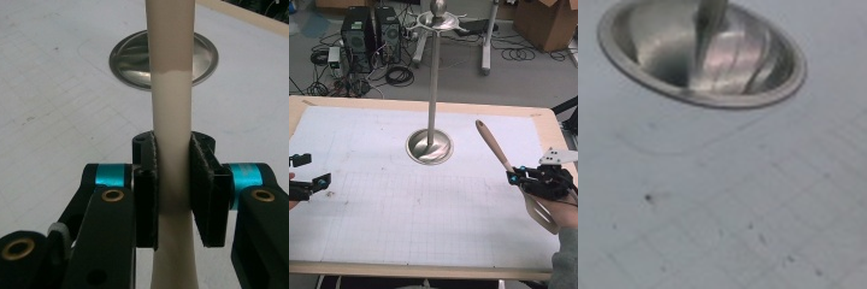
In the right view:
Taking depth into account, what's the distance between the spot at (814,45) and the spot at (658,165) (cm)? Reply in plain English. -> 20.1 centimeters
How far is the stand located at (701,52) located from the spot at (789,96) (cm)? Reply in plain English. -> approx 6.6 centimeters
Range to the spot at (814,45) (cm)? Reply in plain English. -> I'd say 46.7 centimeters.
delta depth the spot at (789,96) vs the spot at (658,165) (cm)? Reply in plain English. -> 8.3 centimeters, approximately.
How far is the stand located at (701,52) from where the picture was taken (cm)? Reply in plain English. -> I'd say 40.7 centimeters.
Say the depth of the spot at (860,50). Report lengths in cm. Reply in plain English. -> Somewhere near 47.9 centimeters.
